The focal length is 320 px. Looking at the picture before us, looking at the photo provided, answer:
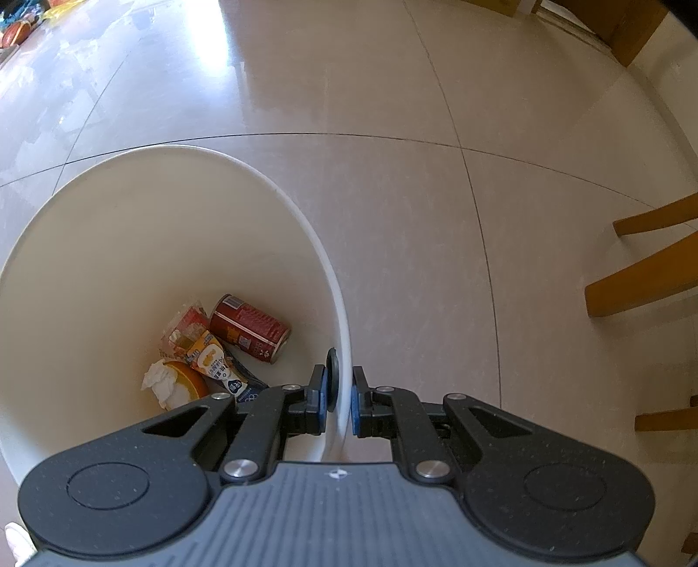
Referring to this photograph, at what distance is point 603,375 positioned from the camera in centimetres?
47.5

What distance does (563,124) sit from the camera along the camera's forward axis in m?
0.61

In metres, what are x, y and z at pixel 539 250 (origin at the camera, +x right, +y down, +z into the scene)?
(0.365, -0.094, 0.509)

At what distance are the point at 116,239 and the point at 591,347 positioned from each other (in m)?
0.72

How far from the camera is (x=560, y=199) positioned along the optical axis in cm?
54.2

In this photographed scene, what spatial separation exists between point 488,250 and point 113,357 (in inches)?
20.88

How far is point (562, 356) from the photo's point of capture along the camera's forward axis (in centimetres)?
47.2

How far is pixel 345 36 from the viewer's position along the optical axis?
23.31 inches

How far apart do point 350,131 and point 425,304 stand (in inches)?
12.76

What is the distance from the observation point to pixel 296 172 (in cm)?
49.0

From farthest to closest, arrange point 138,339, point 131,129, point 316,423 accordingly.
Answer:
1. point 131,129
2. point 138,339
3. point 316,423

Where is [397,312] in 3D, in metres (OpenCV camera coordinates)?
(0.084, 0.015, 0.461)

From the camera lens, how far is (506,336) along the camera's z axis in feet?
1.54

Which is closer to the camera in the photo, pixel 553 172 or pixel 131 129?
pixel 131 129

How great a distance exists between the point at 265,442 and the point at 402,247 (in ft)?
1.45

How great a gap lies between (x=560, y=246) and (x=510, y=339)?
23.2cm

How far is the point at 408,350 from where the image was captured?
45.0 cm

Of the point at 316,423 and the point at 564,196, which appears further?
the point at 564,196

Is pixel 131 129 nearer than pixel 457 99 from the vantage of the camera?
Yes

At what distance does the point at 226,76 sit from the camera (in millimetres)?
527

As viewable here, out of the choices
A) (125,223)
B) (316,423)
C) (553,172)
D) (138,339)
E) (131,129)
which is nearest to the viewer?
(316,423)

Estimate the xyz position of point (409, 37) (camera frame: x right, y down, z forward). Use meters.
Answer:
(0.181, -0.677, 0.619)

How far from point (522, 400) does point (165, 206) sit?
533mm
